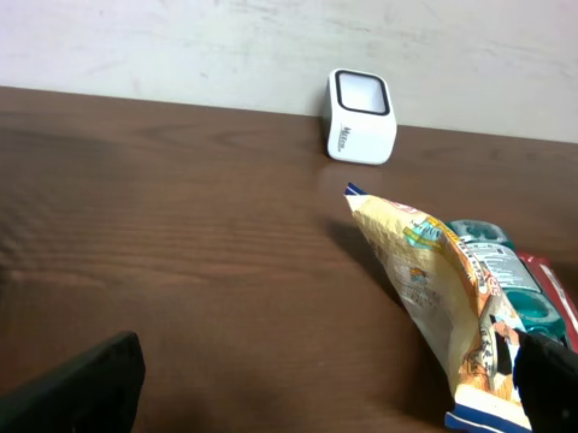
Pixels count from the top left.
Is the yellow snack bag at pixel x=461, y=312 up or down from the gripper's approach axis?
Shift down.
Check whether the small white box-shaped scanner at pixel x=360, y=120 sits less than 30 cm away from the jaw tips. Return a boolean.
False
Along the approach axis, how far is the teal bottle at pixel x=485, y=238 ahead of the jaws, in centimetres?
Something like 25.7 cm.
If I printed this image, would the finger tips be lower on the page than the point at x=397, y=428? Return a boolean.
False.
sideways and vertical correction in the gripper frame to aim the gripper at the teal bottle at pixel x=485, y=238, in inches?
Move the gripper 6.0 in to the right and 4.4 in down.
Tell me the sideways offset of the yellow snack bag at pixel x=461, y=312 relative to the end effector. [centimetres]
From here, 8.2 cm to the right.
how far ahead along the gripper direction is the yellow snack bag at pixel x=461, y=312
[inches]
Around 4.6 in to go.
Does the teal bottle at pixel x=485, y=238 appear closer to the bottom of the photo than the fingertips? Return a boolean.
False.
